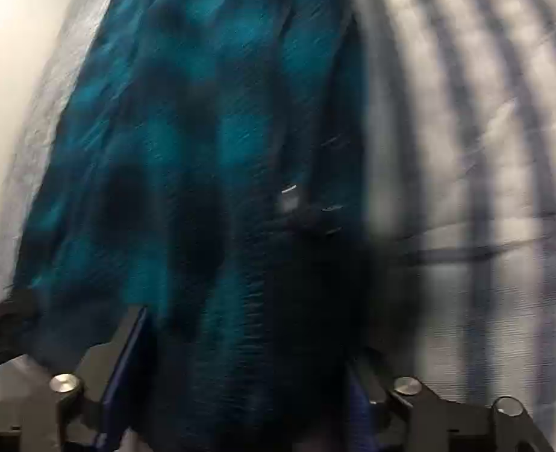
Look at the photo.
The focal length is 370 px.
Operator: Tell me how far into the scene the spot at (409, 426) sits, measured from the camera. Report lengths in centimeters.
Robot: 7 cm.
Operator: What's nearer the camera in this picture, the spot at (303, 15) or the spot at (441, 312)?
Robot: The spot at (441, 312).
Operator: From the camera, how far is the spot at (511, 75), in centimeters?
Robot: 10 cm.
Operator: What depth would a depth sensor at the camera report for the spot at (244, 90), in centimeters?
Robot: 12 cm.
